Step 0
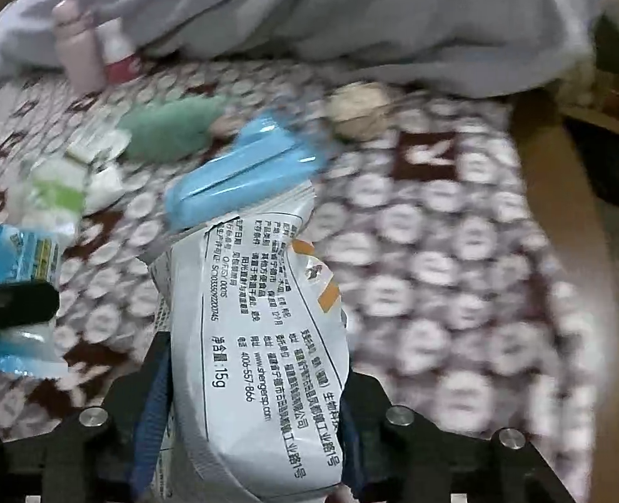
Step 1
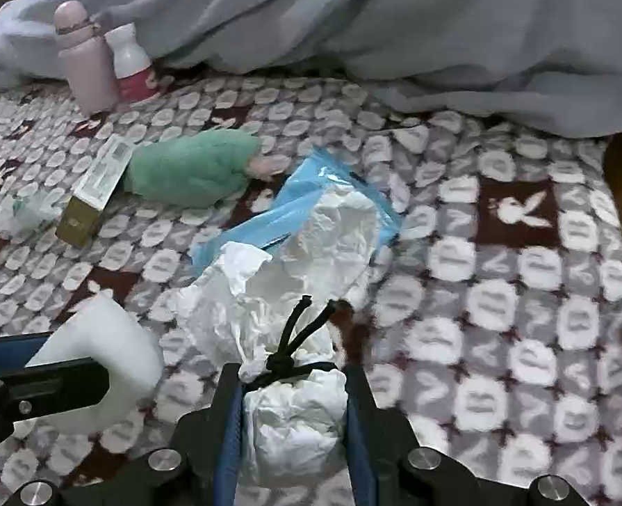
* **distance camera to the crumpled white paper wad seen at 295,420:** 10 centimetres.
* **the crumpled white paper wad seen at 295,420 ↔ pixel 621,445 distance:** 14 centimetres.
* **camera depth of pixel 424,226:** 24 centimetres.
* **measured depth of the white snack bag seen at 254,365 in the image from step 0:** 9 centimetres.
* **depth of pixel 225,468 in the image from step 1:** 8 centimetres.
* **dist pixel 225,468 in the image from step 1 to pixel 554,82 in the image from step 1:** 30 centimetres.
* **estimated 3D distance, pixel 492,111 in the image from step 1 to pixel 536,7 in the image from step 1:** 9 centimetres.
